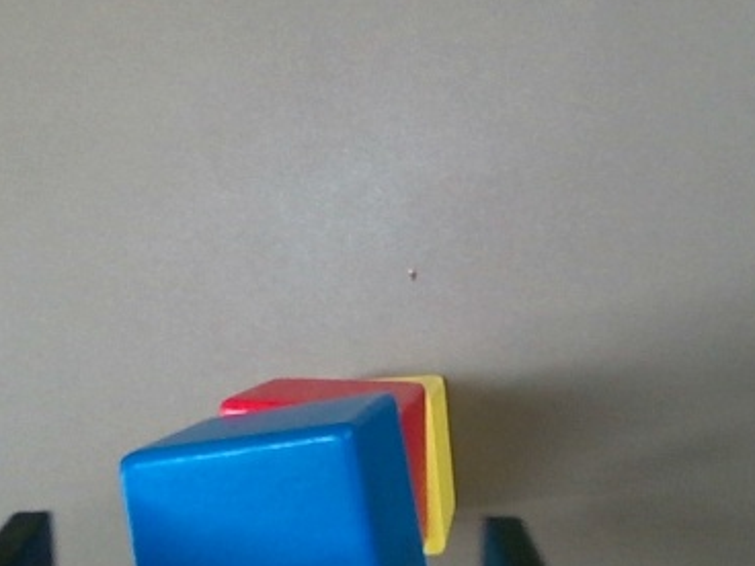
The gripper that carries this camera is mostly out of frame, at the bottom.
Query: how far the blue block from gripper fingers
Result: 1.5 cm
